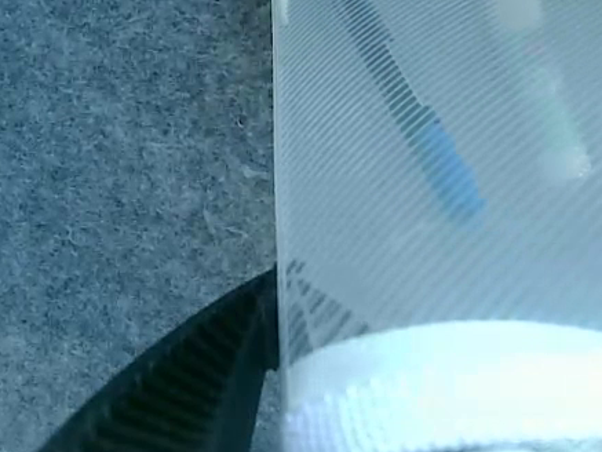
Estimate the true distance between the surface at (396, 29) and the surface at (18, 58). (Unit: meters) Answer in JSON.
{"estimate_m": 0.166}
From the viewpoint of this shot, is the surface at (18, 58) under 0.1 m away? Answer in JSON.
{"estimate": false}
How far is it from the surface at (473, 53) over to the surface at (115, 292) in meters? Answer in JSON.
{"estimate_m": 0.188}
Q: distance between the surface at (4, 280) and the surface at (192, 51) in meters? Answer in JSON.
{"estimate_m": 0.136}
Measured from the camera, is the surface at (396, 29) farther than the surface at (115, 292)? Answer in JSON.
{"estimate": false}
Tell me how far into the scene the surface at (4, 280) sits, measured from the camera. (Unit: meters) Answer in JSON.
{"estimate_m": 0.290}
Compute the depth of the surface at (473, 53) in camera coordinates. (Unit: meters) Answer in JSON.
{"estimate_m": 0.218}
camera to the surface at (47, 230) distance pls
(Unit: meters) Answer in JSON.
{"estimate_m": 0.286}
